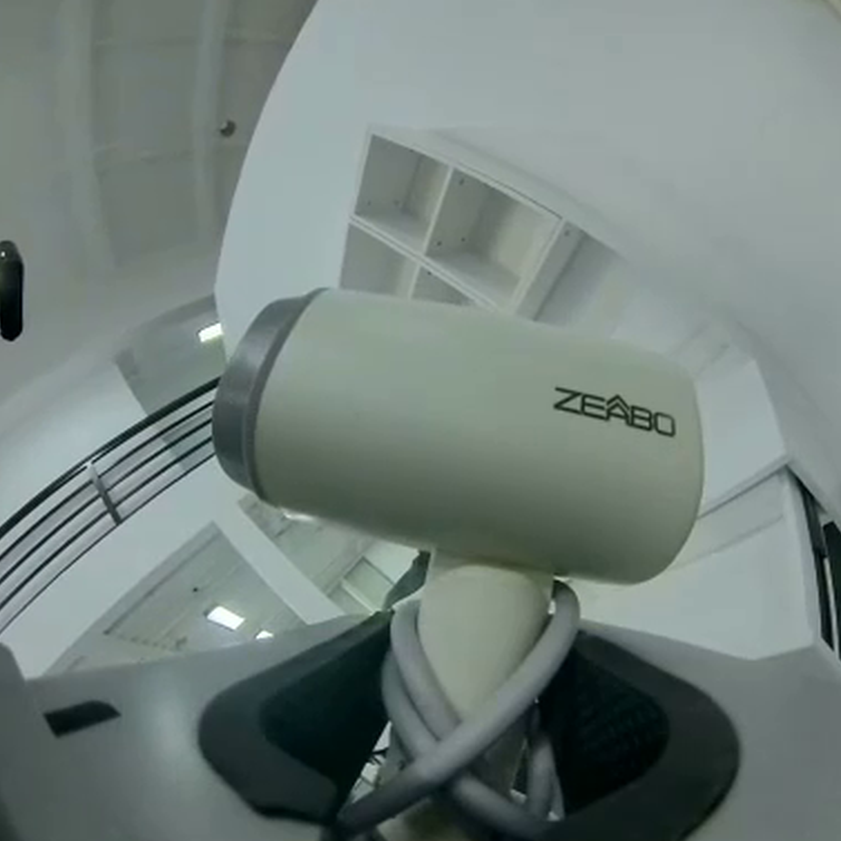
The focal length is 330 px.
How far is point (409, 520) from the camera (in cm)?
8.5
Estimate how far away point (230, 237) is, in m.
1.823
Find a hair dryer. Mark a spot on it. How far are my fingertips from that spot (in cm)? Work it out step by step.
Where the fingertips would meet: pixel (442, 602), depth ~ 10.7 cm
Hair dryer: pixel (465, 433), depth ~ 7.6 cm
Ahead = object depth - fingertip depth = 7.6 - 10.7 = -3.1 cm
Right of the fingertips ~ 0.7 cm
Down from the fingertips ~ -5.6 cm
Distance = sqrt(ahead**2 + right**2 + down**2) = sqrt((-3.1)**2 + 0.7**2 + (-5.6)**2) = 6.4 cm
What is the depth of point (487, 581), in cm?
8.8
